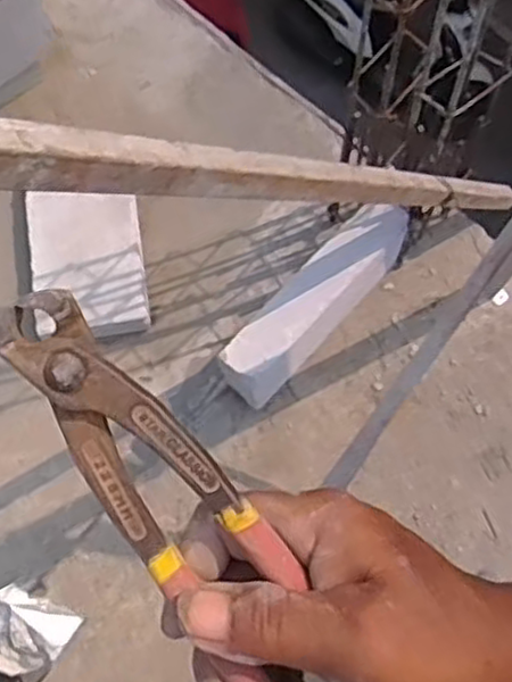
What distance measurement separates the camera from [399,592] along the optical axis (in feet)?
0.826

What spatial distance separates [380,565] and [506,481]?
118.4 centimetres

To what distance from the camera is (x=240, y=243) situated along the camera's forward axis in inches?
62.23

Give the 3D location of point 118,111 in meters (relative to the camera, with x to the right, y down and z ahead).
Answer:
(-0.291, -0.492, 1.659)

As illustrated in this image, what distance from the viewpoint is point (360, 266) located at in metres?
1.269

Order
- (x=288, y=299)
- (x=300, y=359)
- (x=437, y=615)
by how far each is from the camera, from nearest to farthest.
(x=437, y=615) < (x=288, y=299) < (x=300, y=359)

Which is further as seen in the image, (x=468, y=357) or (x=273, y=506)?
(x=468, y=357)

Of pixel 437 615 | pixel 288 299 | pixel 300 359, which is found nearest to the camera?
pixel 437 615

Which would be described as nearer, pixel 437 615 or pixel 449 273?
pixel 437 615

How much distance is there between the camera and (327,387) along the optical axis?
4.633 feet

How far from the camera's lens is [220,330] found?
153.3cm

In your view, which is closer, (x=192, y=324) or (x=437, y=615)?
(x=437, y=615)

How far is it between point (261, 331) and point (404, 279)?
1.291ft

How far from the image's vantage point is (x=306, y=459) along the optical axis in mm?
1371

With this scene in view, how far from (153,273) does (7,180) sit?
1081 mm

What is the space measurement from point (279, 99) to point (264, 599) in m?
1.551

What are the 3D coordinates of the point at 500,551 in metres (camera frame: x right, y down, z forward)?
(0.418, 0.359, 1.334)

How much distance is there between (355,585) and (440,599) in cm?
2.9

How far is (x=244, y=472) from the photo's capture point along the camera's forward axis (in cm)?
135.8

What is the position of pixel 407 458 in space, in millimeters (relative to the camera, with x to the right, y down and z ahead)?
(269, 206, 1376)

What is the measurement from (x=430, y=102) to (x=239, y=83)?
2.349 ft

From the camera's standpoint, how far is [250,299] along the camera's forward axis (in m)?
1.565

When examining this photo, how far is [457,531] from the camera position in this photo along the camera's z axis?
1.344m
